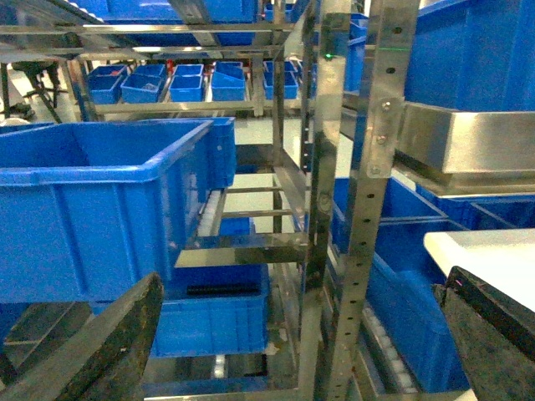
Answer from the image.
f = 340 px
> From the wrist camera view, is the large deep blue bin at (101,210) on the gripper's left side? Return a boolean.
True
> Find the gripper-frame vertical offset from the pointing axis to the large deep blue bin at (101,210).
Down by 4.5 in
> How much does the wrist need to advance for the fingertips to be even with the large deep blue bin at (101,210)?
9.2 in
